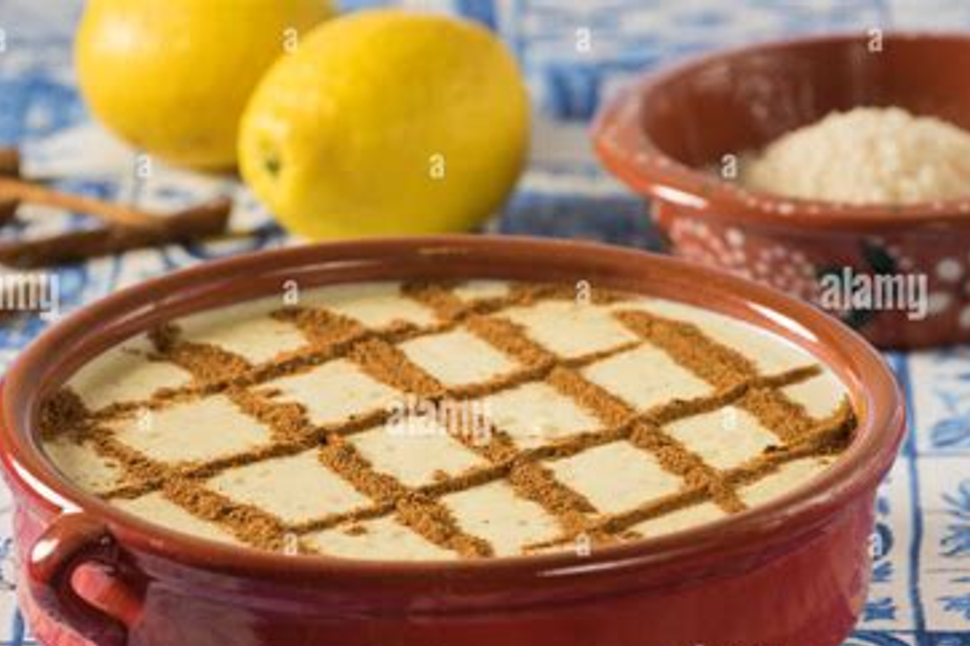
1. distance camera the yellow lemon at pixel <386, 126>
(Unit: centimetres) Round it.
113 centimeters
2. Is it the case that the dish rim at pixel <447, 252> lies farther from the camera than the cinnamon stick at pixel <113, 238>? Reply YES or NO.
NO
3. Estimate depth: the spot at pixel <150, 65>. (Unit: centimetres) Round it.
120 centimeters
